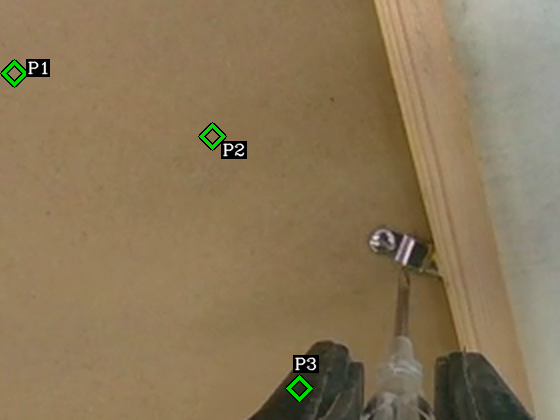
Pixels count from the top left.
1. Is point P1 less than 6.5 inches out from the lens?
No
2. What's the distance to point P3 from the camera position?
Approximately 4.5 inches.
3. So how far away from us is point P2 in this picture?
8.8 inches from the camera.
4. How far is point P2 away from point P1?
My estimate is 1.9 inches.
